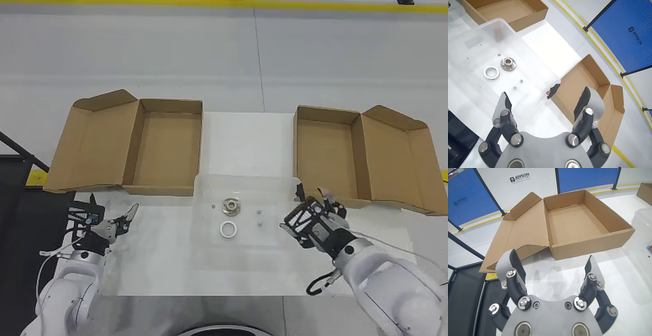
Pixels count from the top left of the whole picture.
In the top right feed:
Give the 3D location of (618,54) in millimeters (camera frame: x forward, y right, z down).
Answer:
(1664, 1629, -699)

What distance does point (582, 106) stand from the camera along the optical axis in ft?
0.281

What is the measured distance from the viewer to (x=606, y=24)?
4.552 feet

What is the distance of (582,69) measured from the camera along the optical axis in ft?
1.499

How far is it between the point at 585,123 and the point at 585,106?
0.059 feet

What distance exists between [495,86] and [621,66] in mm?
2654

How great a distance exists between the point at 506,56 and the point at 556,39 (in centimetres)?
30.2

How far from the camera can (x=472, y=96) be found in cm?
24.3

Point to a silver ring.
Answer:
(491,72)

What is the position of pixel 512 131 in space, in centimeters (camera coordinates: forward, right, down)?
(6.5, -3.0, 4.0)

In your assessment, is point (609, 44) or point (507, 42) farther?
point (609, 44)

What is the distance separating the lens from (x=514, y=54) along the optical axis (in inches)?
12.89

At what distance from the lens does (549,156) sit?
0.049m

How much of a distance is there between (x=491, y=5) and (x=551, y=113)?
0.597m

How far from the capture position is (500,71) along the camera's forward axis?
0.969 ft

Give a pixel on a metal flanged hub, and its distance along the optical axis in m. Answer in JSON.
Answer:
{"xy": [508, 63], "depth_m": 0.293}

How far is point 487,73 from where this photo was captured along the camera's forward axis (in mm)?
277

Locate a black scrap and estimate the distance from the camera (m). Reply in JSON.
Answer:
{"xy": [553, 92], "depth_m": 0.249}

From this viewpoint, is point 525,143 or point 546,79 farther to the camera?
point 546,79

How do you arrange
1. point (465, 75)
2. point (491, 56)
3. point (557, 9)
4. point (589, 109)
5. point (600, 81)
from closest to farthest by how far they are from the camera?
point (589, 109) → point (465, 75) → point (491, 56) → point (600, 81) → point (557, 9)
